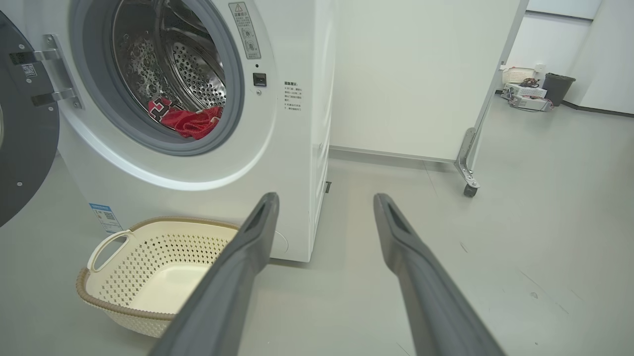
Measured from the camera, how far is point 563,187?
41.02 inches

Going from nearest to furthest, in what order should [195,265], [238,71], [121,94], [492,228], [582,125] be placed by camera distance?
[238,71]
[121,94]
[195,265]
[492,228]
[582,125]

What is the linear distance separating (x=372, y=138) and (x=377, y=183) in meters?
0.204

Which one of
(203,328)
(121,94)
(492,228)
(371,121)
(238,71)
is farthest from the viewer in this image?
(371,121)

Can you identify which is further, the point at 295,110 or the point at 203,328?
the point at 295,110

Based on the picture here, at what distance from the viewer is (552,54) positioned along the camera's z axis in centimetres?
244.6

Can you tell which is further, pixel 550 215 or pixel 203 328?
pixel 550 215

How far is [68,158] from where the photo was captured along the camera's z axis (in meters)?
0.517

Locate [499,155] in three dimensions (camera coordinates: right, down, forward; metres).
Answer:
(1.016, -0.221, 1.321)

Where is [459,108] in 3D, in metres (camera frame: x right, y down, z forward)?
(0.559, -0.339, 0.932)

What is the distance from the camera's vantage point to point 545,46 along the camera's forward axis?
243.0 centimetres

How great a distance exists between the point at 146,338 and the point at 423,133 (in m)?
1.099

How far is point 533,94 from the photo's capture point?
241.5cm

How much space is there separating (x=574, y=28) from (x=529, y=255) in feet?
10.395

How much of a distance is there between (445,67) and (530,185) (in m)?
0.677

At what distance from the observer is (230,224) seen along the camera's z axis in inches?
21.73

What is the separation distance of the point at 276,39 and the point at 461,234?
76.2cm

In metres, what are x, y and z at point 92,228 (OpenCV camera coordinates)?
(-0.683, 0.105, 0.708)

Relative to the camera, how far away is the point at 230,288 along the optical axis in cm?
6.7

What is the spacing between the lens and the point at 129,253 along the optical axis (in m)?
0.517

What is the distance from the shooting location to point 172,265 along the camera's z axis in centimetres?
60.6

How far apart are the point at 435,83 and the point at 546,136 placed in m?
1.381

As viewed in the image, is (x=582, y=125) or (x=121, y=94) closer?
(x=121, y=94)
